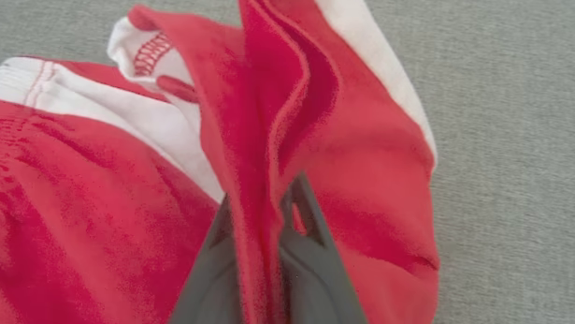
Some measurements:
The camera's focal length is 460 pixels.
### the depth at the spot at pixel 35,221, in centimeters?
15.9

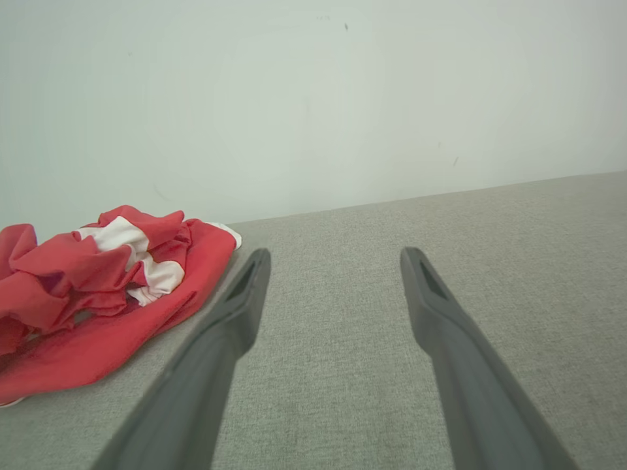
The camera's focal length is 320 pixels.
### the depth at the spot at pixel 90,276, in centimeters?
26.1

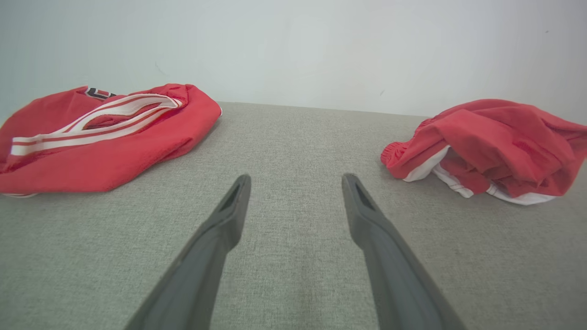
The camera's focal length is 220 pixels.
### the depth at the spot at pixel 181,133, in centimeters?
27.0

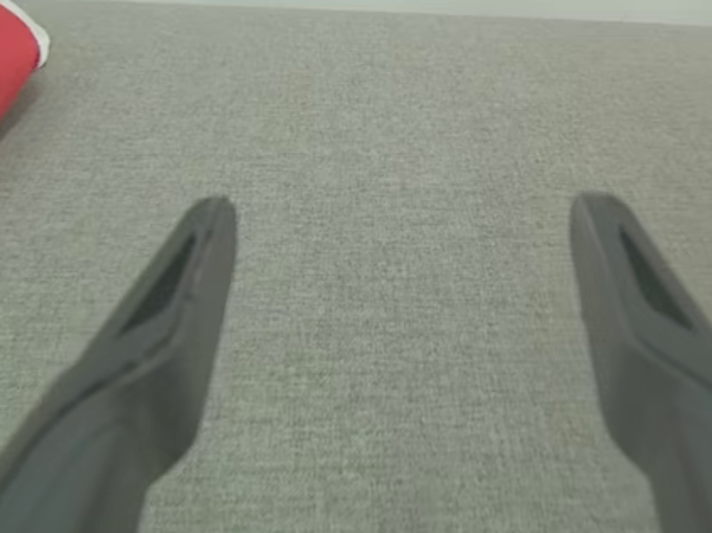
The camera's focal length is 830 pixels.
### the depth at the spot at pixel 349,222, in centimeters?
27.5

